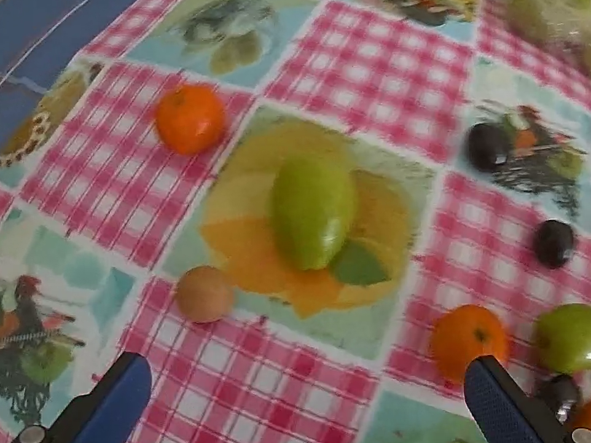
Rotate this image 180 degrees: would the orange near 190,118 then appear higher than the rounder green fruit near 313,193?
no
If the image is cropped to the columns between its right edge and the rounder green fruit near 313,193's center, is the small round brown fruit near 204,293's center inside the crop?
no
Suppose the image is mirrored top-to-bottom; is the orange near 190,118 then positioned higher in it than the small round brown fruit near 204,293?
no
